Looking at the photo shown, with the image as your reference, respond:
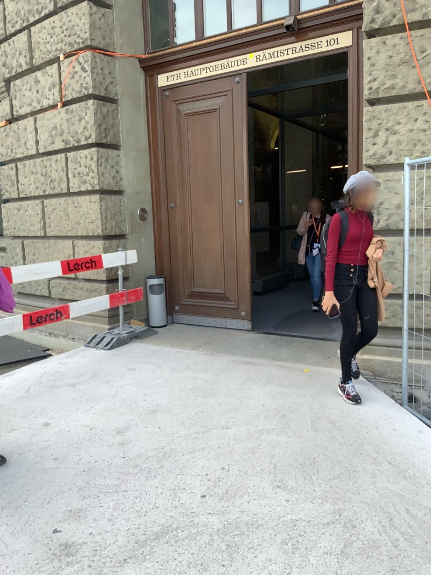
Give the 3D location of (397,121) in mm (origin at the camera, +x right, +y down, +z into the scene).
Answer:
(1389, -1262, 3697)

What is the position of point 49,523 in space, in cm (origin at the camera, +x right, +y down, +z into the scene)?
(-80, 114, 230)

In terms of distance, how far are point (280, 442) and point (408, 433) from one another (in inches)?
32.0

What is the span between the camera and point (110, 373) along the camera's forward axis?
4.27m

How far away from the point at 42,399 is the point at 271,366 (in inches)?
75.8

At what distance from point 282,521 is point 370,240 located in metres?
2.04

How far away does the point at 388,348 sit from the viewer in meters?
4.01

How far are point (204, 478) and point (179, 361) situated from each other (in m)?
1.93

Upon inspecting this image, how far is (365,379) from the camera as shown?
386cm

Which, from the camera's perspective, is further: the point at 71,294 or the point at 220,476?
the point at 71,294

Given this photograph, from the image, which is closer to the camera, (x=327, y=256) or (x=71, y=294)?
(x=327, y=256)

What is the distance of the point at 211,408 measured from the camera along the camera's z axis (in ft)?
11.4

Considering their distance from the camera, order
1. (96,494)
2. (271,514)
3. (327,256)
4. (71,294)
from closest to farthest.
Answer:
(271,514)
(96,494)
(327,256)
(71,294)

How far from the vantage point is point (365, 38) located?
3.70 m

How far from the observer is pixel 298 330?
4.98m

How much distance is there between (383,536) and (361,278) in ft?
5.91

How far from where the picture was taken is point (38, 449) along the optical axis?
3.02 metres

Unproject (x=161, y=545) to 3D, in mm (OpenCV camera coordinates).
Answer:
(-242, 1147, 2125)

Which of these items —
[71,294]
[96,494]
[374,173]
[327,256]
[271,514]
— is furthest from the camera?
[71,294]

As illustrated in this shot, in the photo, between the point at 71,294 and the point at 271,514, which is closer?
the point at 271,514

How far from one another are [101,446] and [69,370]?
1486 millimetres

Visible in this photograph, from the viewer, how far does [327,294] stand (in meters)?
3.41

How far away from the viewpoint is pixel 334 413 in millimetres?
3320
